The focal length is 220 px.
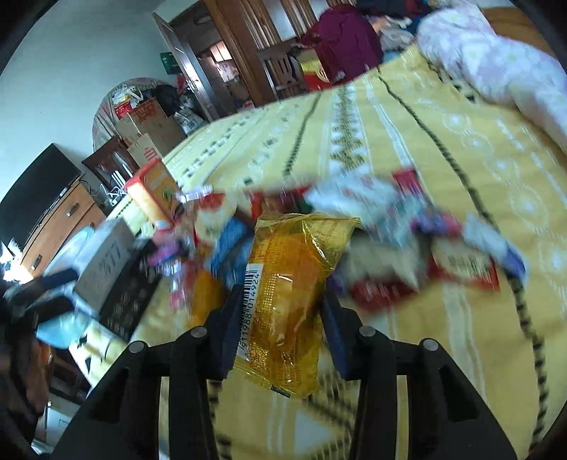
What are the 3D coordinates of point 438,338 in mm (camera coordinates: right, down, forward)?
(139, 92, 142)

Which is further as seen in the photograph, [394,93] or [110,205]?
[110,205]

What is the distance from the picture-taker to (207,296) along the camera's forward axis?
0.241m

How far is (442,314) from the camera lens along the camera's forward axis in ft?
0.505

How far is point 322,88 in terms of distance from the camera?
130.6 cm

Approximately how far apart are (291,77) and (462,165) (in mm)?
1784

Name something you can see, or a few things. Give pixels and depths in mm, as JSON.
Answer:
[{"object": "yellow snack packet", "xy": [291, 290], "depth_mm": 95}]

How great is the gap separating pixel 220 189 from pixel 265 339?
455mm

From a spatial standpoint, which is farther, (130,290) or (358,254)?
(130,290)

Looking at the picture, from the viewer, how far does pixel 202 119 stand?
1.905 meters

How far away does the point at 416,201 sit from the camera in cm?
19.4

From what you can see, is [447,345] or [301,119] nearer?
[447,345]

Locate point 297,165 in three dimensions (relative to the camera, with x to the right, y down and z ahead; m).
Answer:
(0.031, -0.151, 0.450)

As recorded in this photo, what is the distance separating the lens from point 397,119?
1.457ft

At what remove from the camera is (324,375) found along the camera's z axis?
0.159m

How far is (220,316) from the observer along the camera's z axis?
0.087 meters

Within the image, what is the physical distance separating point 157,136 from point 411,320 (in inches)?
76.46

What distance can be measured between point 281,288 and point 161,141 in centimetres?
189.6
